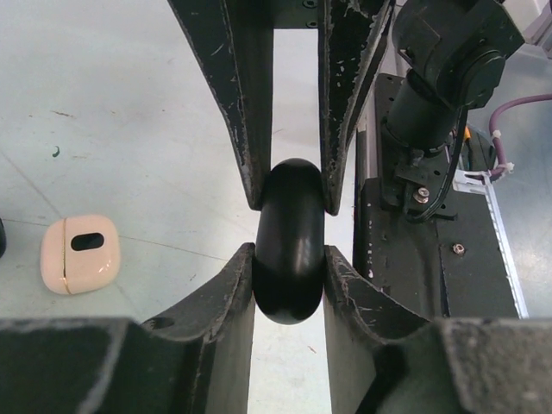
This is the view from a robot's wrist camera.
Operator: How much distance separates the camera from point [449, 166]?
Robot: Around 33.0 cm
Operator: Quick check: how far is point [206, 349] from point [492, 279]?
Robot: Around 29.5 cm
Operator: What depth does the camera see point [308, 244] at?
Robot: Around 12.3 cm
